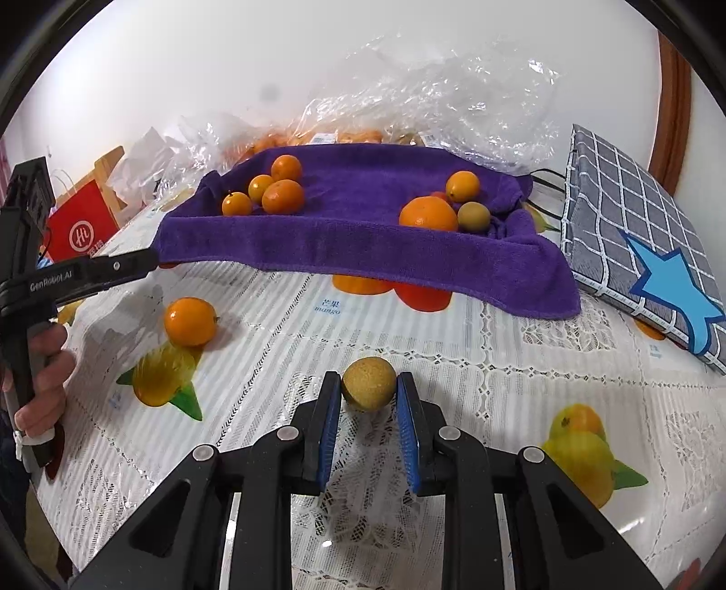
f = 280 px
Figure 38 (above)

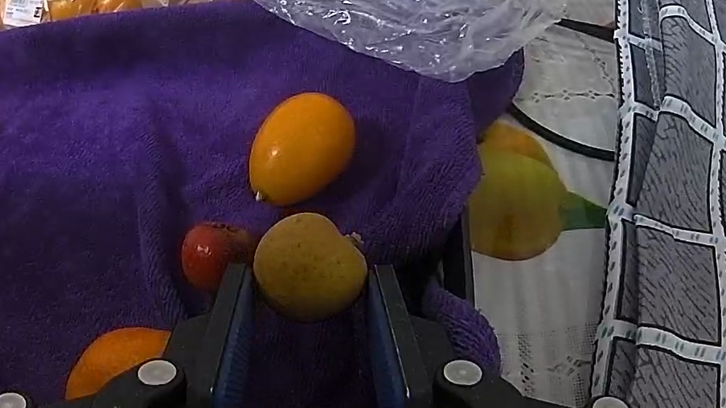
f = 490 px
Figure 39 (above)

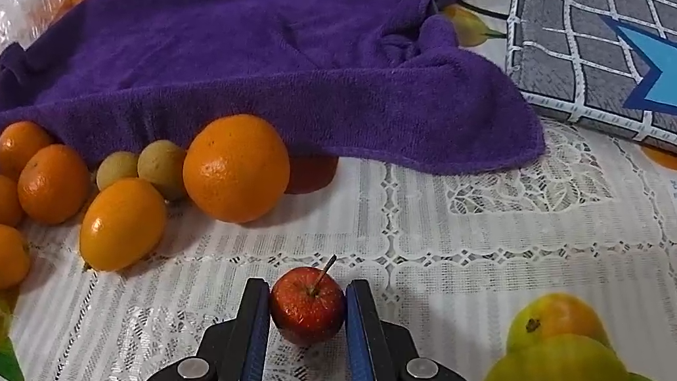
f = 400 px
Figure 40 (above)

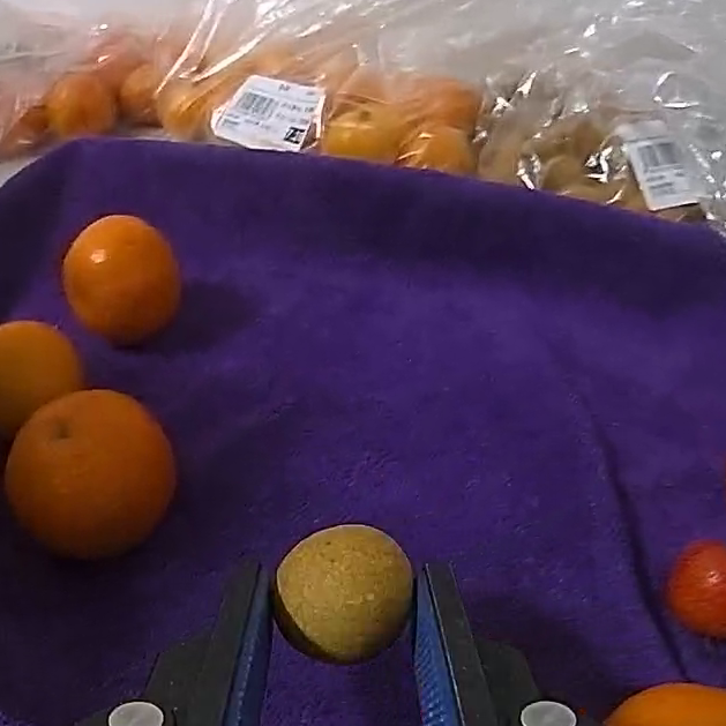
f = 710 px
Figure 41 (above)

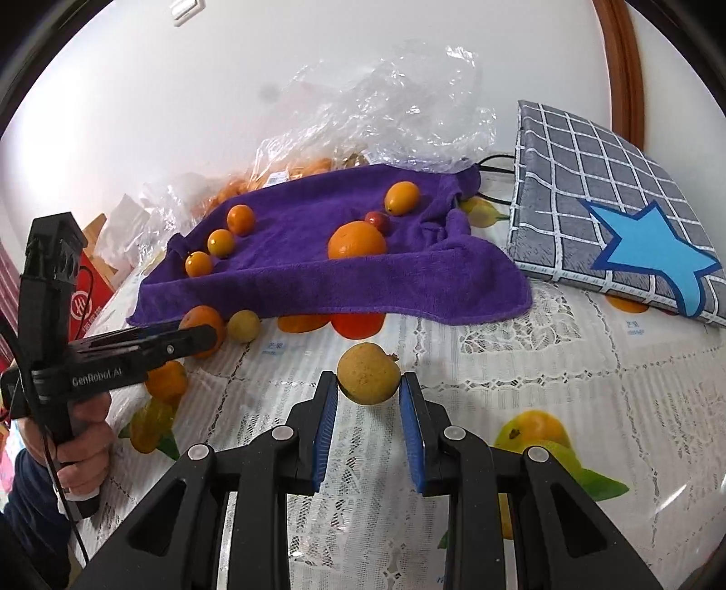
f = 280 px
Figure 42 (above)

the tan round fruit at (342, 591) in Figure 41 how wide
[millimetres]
23 millimetres.
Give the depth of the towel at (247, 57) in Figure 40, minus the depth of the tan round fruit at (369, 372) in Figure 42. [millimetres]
138 millimetres.
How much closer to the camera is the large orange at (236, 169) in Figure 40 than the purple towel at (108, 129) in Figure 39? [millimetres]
68 millimetres.
